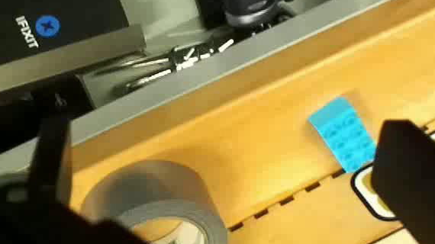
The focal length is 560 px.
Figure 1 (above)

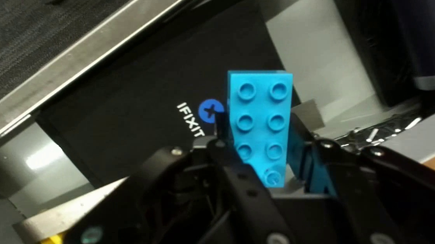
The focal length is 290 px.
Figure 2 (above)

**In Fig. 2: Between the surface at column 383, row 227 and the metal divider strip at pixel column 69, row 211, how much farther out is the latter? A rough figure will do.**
Approximately 0.20 m.

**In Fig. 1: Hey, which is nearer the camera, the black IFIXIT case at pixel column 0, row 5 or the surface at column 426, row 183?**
The surface at column 426, row 183 sits closer.

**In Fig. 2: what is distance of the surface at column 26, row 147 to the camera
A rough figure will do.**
I'd say 0.28 m.

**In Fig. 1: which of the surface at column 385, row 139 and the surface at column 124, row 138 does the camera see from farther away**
The farther one is the surface at column 124, row 138.

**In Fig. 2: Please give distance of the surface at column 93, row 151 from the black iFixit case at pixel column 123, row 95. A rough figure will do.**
The distance is about 0.06 m.

